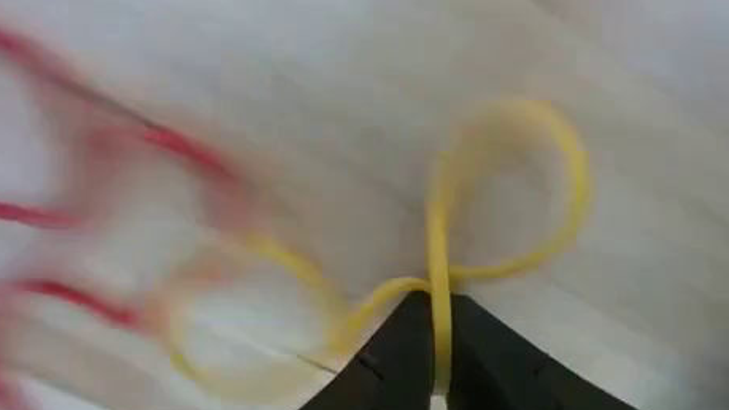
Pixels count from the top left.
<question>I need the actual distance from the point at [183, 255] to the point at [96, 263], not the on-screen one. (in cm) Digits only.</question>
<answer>2.0</answer>
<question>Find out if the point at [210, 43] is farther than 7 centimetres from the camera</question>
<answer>yep</answer>
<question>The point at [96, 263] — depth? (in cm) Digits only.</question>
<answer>10.8</answer>
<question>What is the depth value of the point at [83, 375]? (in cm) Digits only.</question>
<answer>12.5</answer>
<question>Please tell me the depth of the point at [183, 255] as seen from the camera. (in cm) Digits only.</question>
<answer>10.4</answer>
